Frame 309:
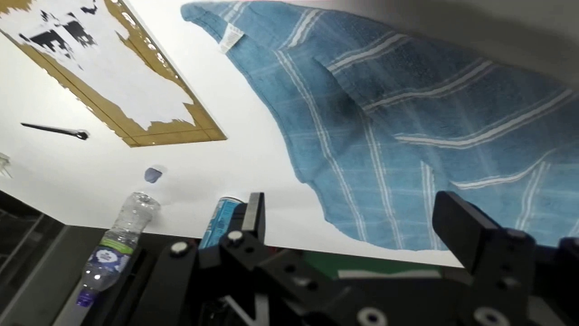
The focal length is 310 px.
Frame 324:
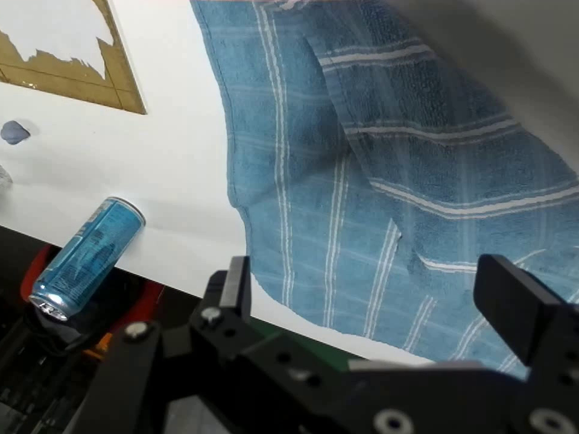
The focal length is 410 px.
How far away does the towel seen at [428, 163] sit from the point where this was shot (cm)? 30.0 cm.
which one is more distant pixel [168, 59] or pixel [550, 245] Pixel [168, 59].
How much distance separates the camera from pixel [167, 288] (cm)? 112.9 cm.
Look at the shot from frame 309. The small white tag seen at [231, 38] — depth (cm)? 28.1 cm.
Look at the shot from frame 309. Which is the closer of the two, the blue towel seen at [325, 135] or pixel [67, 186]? The blue towel seen at [325, 135].
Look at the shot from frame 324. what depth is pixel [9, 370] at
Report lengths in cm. 368.1 cm.
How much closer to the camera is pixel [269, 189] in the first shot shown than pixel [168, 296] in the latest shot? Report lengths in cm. 58.5 cm.
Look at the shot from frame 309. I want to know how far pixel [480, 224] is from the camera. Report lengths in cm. 12.0 cm.
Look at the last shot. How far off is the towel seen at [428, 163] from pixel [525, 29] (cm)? 9.8 cm.
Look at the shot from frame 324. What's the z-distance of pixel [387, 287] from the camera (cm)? 47.2 cm.
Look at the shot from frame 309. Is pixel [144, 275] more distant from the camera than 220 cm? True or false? True.
